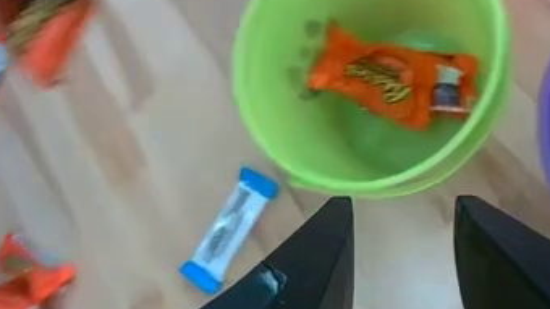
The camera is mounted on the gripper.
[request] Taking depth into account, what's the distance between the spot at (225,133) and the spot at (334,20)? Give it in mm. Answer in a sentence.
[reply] The direct distance between the spot at (225,133) and the spot at (334,20) works out to 137 millimetres.
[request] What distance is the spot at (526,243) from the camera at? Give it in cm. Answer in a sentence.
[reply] The camera is separated from the spot at (526,243) by 7.8 centimetres.
